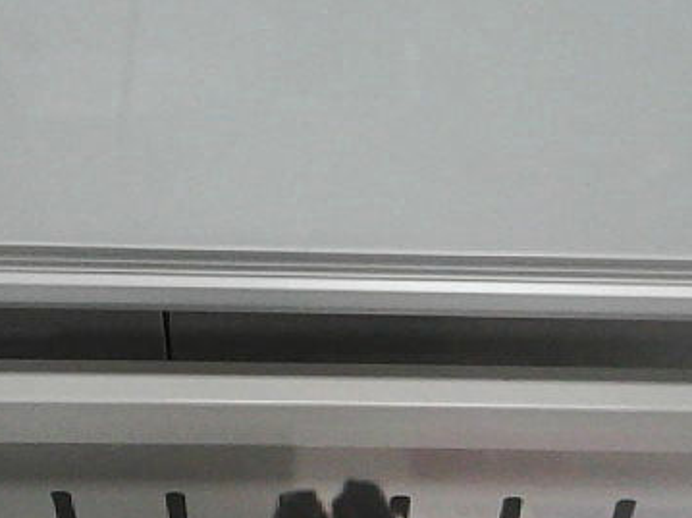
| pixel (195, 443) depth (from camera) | 12.2 in |
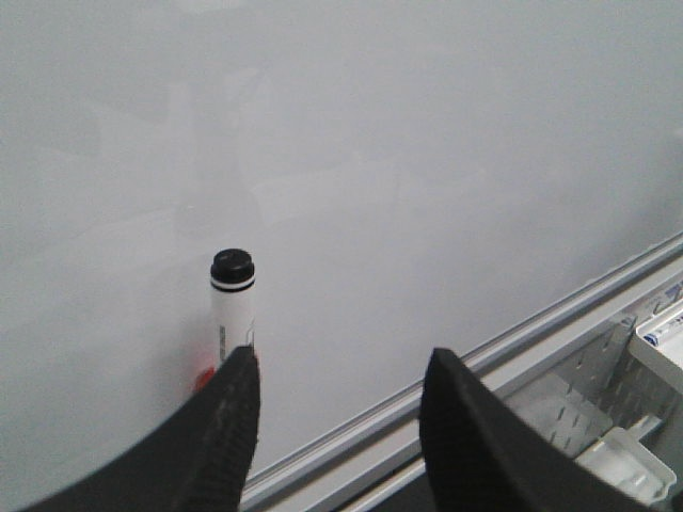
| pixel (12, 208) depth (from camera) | 5.9 in |
